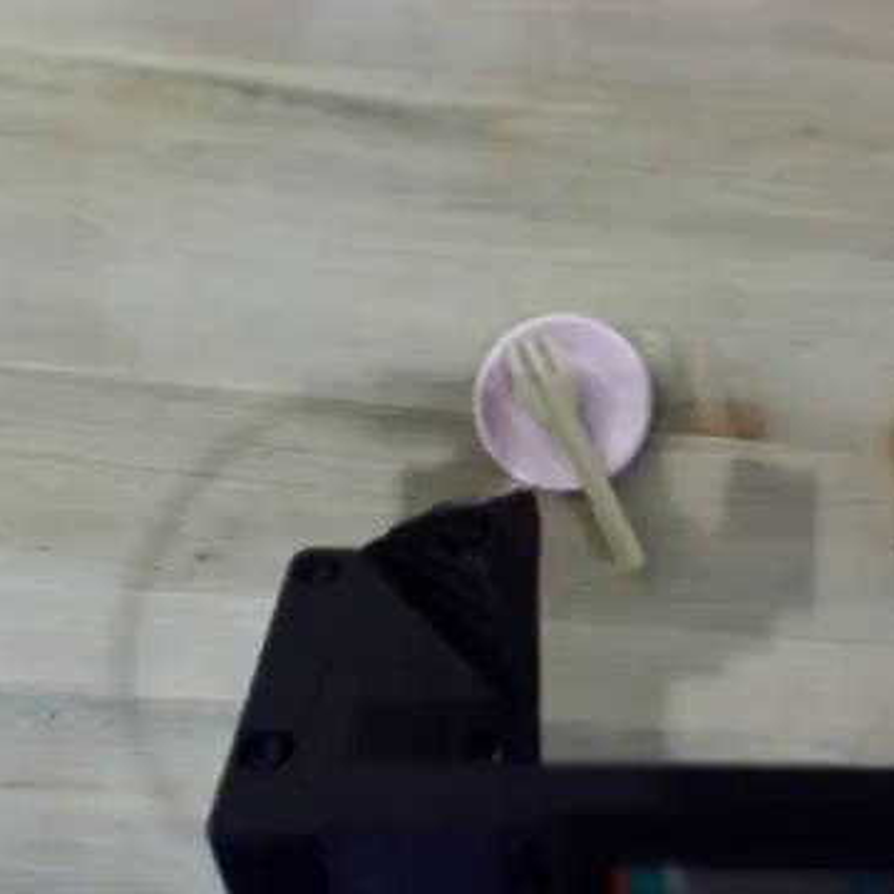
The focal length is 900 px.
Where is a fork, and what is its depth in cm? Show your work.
Pixel: (537, 363)
Edges: (520, 338), (635, 569)
Span in pixels = √((635 − 520)² + (569 − 338)²) = 258 px
Actual span ≈ 11.6 cm
Distance = focal length × actual span ÷ span in pixels = 900 × 11.6 ÷ 258 = 40.5 cm
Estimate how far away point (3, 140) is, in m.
0.394
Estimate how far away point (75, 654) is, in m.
0.397
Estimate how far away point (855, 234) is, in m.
0.423
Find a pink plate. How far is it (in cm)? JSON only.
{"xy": [604, 358], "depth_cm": 40.7}
